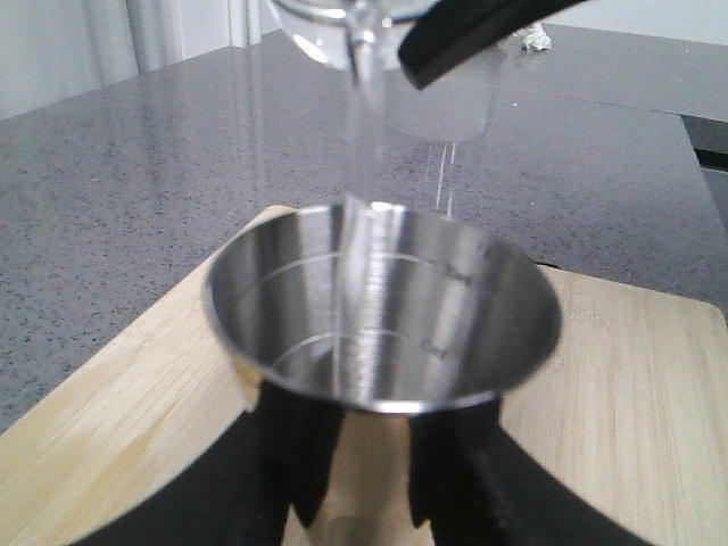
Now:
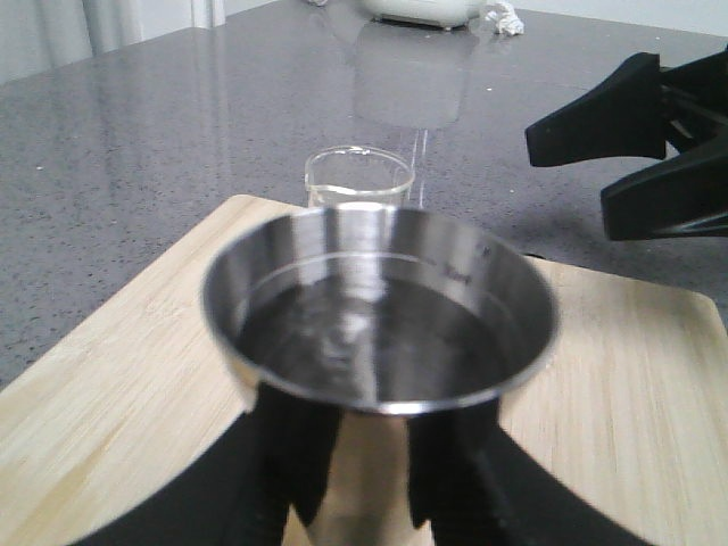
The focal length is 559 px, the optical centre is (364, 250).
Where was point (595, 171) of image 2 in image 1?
[615, 184]
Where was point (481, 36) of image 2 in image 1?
[509, 52]
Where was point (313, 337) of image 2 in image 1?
moved
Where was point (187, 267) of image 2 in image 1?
hidden
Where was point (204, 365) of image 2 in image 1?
hidden
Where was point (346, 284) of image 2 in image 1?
moved
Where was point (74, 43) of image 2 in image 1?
[123, 63]
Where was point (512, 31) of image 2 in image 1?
[539, 46]
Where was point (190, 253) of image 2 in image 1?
hidden
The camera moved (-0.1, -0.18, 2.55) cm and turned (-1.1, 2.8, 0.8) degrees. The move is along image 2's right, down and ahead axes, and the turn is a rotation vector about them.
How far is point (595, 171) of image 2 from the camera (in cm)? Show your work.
Match in image 1: (615, 184)
Lens distortion: small
Without the rotation = (615, 184) rotated by (1.1, -2.8, -0.8) degrees = (582, 171)
Shift in x = 582 - 595 = -13 px
Pixels from centre = 582 - 364 = 218 px
Depth = (focal length × move right - pixels from centre × move ahead) / shift = (559 × (-0.1) - 218 × 2.55) / (-13) = (-55.9 - 555.9) / (-13) = -611.8 / (-13) = 47.1 cm
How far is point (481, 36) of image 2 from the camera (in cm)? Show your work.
Match in image 1: (509, 52)
Lens distortion: small
Without the rotation = (509, 52) rotated by (1.1, -2.8, -0.8) degrees = (478, 40)
Shift in y = 40 - 36 = 4 px, too small to triangulate
Depth by eye ≈ 91.3 cm
